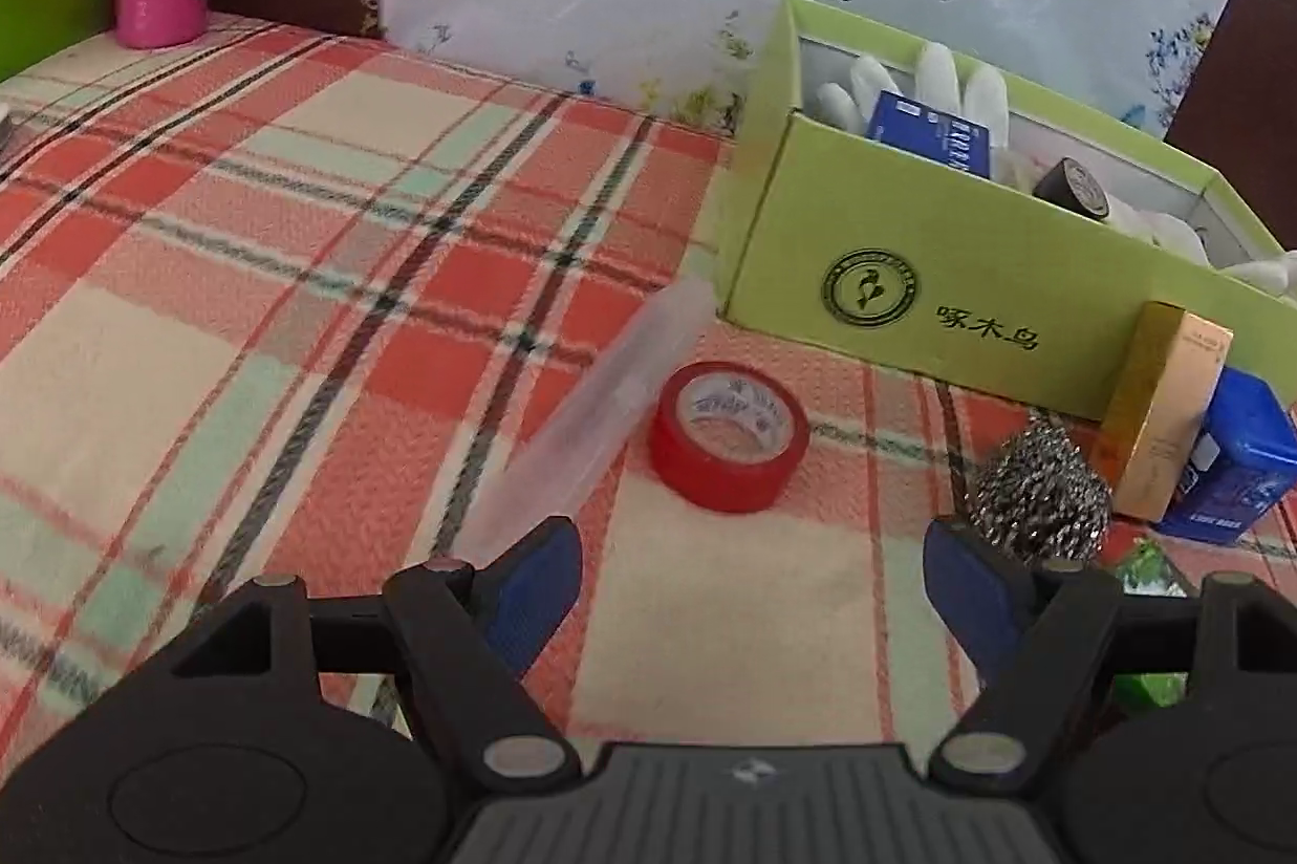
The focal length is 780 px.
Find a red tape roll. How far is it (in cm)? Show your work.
Location: (730, 435)
Edge pixels: (657, 407), (797, 469)
Apparent size = √((797 − 657)² + (469 − 407)²) = 153 px
True size ≈ 4.5 cm
Distance = focal length × true size / apparent size = 780 × 4.5 / 153 = 22.9 cm
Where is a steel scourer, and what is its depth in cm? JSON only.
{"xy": [1042, 491], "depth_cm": 22.1}
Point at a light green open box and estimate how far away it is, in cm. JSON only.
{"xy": [985, 271], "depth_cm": 27.2}
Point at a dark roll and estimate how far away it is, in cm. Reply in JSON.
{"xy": [1074, 187], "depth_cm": 31.4}
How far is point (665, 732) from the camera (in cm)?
16.7
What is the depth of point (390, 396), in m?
0.216
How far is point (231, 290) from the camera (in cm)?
22.1
